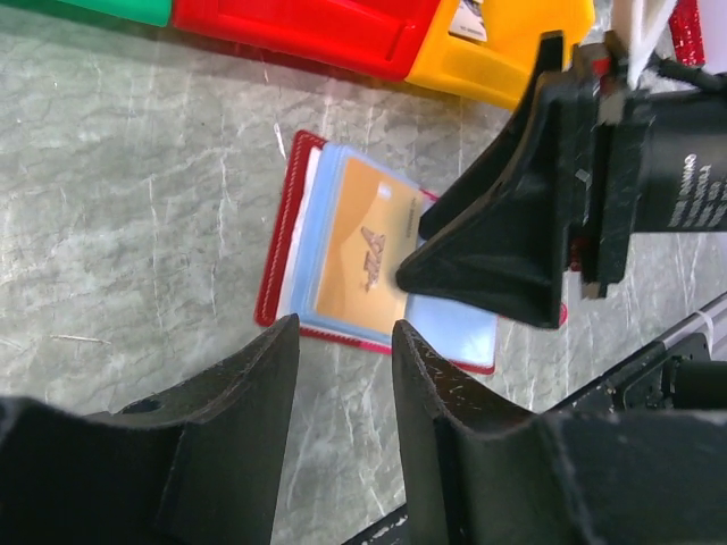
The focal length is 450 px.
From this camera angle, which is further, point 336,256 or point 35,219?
point 336,256

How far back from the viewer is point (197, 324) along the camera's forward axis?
0.631 ft

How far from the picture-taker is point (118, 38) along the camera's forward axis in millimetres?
188

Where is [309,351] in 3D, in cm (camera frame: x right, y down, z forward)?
(-2.6, 3.8, 22.1)

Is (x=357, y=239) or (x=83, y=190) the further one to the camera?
(x=357, y=239)

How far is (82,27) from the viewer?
181 millimetres

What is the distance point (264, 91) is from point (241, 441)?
19.2cm

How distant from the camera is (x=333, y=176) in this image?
23.0 centimetres

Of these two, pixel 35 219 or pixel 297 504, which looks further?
pixel 297 504

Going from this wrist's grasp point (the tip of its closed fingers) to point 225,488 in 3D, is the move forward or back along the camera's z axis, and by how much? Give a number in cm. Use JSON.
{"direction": "back", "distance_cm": 7.8}

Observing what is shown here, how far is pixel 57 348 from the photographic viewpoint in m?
0.163

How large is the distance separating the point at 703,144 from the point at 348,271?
6.02 inches

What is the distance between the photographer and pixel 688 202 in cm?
16.2

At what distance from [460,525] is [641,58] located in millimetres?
158

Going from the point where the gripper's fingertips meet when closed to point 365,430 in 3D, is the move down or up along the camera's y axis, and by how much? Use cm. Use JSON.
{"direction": "down", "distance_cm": 6.4}

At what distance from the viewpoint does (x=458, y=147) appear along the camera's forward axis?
0.997 ft

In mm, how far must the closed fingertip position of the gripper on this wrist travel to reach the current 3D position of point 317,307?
68

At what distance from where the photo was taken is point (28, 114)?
16.7 cm

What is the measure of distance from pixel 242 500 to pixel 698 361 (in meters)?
0.465

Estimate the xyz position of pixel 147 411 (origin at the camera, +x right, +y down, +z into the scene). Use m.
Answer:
(-0.034, 0.022, 0.071)

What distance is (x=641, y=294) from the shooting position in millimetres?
430

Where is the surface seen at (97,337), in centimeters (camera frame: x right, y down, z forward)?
(-10.2, 2.4, 17.1)

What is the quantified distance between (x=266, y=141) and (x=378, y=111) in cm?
8.0

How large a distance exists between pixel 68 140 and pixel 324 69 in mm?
135

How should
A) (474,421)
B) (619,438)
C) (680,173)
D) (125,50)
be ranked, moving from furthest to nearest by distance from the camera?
(125,50) → (680,173) → (474,421) → (619,438)

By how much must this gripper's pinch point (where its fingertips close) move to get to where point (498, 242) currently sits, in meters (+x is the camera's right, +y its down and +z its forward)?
(0.063, -0.032, 0.038)

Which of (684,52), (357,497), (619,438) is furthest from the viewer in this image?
(684,52)
